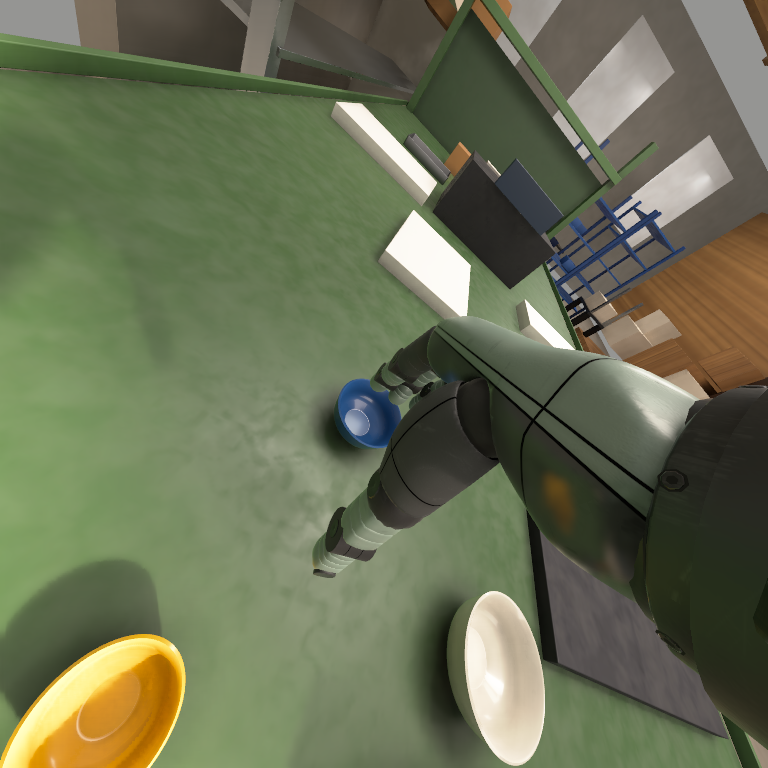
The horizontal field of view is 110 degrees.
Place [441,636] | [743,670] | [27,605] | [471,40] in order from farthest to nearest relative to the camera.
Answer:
[471,40] → [441,636] → [27,605] → [743,670]

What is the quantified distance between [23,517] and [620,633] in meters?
0.89

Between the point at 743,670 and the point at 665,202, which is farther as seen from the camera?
the point at 665,202

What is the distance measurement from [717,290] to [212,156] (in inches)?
379.67

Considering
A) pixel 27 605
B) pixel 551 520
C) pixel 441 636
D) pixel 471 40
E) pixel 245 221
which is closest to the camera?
pixel 551 520

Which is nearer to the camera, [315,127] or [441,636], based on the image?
[441,636]

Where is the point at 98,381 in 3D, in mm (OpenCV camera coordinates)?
(-287, -3, 271)

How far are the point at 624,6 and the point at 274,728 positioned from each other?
11881mm

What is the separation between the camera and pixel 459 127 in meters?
2.33

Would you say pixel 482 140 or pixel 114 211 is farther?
pixel 482 140

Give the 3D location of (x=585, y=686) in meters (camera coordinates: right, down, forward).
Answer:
(0.334, 0.502, 0.447)

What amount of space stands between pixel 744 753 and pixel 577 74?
11.47 meters

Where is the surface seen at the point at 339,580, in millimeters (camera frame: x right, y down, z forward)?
(-51, 227, 311)

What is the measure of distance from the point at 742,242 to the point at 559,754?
34.544 ft

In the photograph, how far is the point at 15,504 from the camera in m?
0.21

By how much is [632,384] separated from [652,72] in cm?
961.1

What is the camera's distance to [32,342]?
0.26 meters

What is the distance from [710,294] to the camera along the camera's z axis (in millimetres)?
6075

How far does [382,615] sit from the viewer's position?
0.32 meters

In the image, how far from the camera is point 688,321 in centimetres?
612.4

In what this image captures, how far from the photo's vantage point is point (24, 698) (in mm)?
175

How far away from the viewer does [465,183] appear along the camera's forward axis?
1.15 meters

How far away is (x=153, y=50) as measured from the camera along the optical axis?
127.3 centimetres
